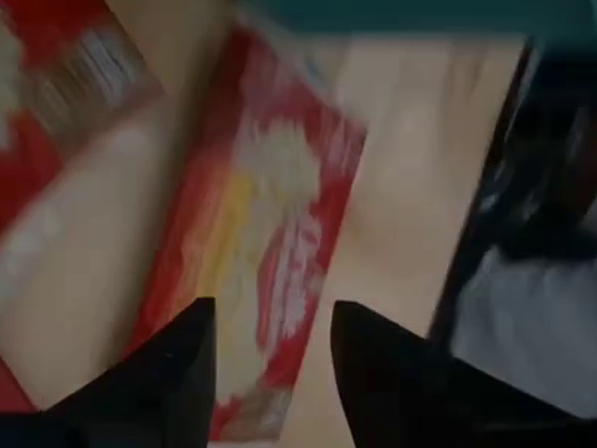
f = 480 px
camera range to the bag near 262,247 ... 21.0 centimetres
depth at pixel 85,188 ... 15.2 centimetres
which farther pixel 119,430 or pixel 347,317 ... pixel 347,317
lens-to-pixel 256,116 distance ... 19.6 centimetres
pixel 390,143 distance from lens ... 30.0 centimetres
